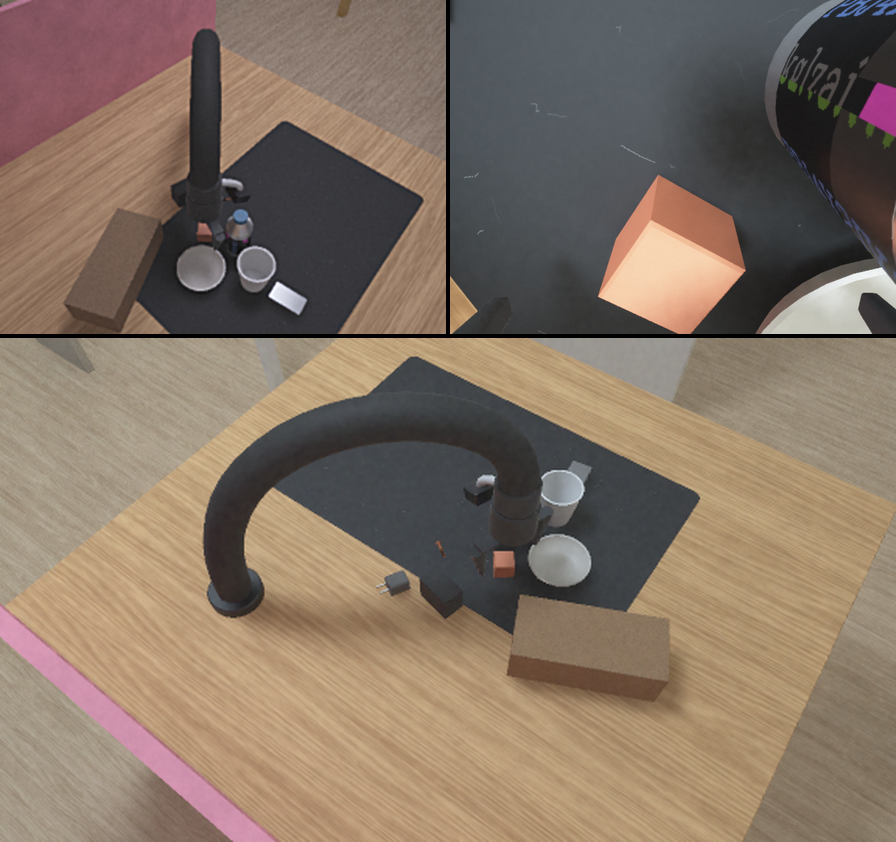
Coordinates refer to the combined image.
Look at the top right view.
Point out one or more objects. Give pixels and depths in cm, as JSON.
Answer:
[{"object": "block", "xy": [673, 259], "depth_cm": 10.0}]

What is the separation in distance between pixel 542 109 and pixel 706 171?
6.1 cm

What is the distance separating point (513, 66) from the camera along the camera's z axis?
0.112 meters

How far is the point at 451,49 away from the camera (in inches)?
4.34

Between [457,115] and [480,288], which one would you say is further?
[480,288]

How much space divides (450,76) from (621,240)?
0.259 feet

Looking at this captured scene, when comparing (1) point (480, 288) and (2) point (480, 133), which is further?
(1) point (480, 288)

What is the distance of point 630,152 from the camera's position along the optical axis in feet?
0.401

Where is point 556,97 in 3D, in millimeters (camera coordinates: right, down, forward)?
(-39, -24, 115)

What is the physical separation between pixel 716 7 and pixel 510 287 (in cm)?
13.8

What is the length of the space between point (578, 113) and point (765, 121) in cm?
6.4

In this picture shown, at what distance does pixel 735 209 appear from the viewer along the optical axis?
0.427ft

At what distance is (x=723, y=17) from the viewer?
10.4 centimetres

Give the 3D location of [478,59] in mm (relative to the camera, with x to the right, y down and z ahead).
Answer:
(-63, -35, 111)

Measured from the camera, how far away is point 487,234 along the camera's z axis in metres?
0.138

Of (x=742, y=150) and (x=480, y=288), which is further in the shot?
(x=480, y=288)

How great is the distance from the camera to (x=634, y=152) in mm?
122

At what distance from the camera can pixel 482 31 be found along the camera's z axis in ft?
0.354
